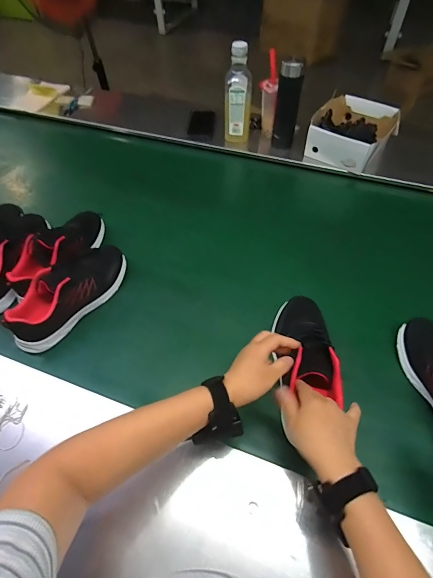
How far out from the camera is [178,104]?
210.1 cm

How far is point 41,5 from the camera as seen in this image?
1.592 metres

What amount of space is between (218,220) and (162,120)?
1538mm

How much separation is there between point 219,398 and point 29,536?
21.6 centimetres

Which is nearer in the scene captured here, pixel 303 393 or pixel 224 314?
pixel 303 393

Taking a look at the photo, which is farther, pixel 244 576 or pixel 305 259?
pixel 305 259

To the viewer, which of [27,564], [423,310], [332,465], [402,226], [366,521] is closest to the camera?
[27,564]

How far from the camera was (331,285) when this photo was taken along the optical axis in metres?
0.855

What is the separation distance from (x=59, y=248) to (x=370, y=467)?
677mm

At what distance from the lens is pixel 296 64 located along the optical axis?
81.9 centimetres

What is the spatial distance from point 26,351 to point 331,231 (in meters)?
0.778

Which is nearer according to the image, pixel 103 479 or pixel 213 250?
pixel 103 479

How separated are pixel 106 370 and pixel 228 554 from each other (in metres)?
0.345

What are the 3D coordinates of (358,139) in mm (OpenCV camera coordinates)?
(375, -394, 863)

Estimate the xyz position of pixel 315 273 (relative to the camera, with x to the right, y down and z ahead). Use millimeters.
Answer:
(265, -42, 879)

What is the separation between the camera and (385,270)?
801 mm

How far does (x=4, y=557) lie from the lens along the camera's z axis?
0.224 metres

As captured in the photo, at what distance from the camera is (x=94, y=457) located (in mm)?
344

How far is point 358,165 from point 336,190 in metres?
0.084

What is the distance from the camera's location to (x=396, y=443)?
507 millimetres

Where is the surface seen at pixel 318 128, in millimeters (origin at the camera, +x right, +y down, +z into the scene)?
(279, -438, 891)

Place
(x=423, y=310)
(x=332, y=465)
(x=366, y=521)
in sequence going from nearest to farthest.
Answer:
(x=366, y=521)
(x=332, y=465)
(x=423, y=310)

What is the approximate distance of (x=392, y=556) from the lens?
0.310 m
